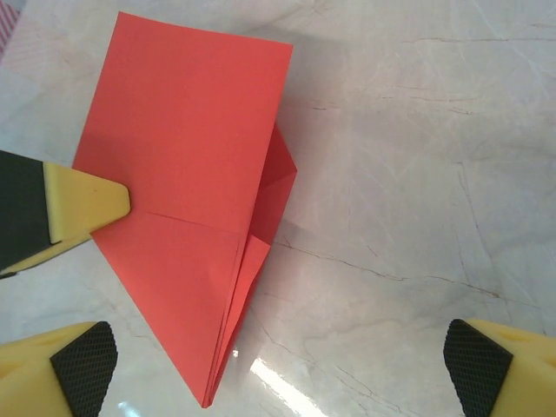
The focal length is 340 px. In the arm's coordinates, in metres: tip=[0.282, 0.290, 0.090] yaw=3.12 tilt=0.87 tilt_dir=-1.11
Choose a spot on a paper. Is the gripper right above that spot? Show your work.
Paper: pixel (180, 129)
Going straight down, the gripper lands at: (361, 324)
Offset right in the image ≈ -0.066 m
Offset up in the image ≈ 0.093 m
Image right, in the arm's axes = (cos(yaw), sin(yaw)) = (cos(3.12), sin(3.12)) = (-1.000, 0.022)
Image up, in the arm's axes = (-sin(yaw), cos(yaw)) = (-0.022, -1.000)
Move = offset right × image right + offset up × image up = -0.066 × (-1.000, 0.022) + 0.093 × (-0.022, -1.000) = (0.064, -0.094) m
Target = tip + move = (0.282, 0.290) + (0.064, -0.094) = (0.346, 0.196) m
Length of the move = √(0.064² + (-0.094)²) = 0.114 m
Lined up (within 0.02 m)? 0.114 ≥ 0.02, so no
